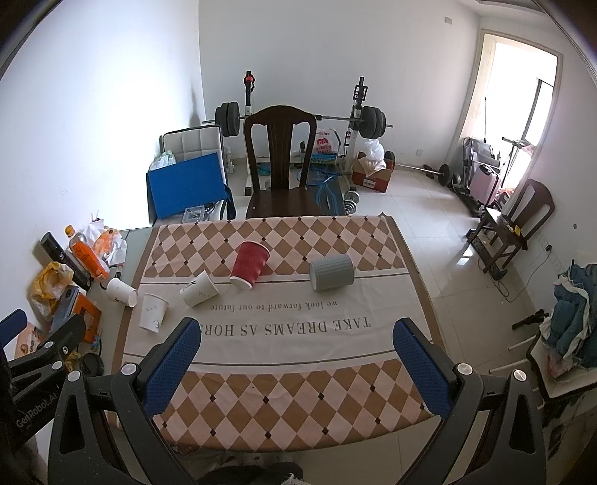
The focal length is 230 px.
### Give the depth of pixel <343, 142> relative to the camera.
2203 millimetres

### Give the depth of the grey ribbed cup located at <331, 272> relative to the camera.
567 millimetres

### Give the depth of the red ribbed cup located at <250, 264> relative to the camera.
584 millimetres

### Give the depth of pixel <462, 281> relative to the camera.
1521 millimetres

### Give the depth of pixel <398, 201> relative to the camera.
2135 millimetres

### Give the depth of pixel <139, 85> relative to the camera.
767 millimetres

